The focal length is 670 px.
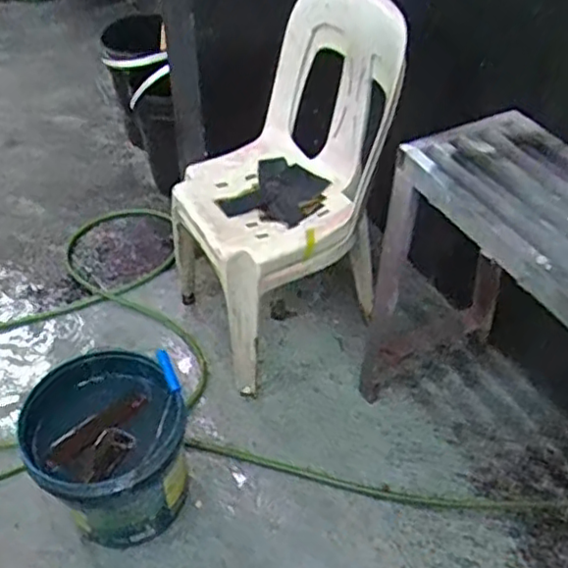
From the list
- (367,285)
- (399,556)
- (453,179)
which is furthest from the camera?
(367,285)

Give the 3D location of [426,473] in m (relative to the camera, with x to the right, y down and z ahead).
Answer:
(0.323, 0.430, 1.529)

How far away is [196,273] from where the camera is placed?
1.848m

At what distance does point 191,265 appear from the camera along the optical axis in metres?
1.840

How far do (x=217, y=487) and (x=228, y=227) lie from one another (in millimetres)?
584

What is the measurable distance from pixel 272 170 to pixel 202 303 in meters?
0.445

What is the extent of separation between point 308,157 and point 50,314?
0.881 metres

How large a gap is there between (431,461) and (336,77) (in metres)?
0.923

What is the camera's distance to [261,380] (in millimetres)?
1660

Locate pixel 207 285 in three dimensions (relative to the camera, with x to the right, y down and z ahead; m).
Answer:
(-0.212, 0.006, 1.853)

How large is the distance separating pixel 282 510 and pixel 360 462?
21.8cm

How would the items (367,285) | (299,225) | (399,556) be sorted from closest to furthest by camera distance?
1. (399,556)
2. (299,225)
3. (367,285)

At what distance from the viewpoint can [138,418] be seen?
1.316 m

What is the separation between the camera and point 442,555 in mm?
1385

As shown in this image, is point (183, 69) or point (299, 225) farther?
point (183, 69)

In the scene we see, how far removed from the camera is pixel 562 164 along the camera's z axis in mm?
1220

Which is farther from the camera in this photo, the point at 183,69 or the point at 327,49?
the point at 183,69

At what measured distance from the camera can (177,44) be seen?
6.113ft

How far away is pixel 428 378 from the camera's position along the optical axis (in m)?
1.721

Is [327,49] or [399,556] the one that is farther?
[327,49]

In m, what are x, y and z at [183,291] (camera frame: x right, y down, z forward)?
(-0.286, 0.023, 1.912)

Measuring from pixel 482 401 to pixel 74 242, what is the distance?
4.476 feet

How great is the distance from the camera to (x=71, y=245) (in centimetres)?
218.9
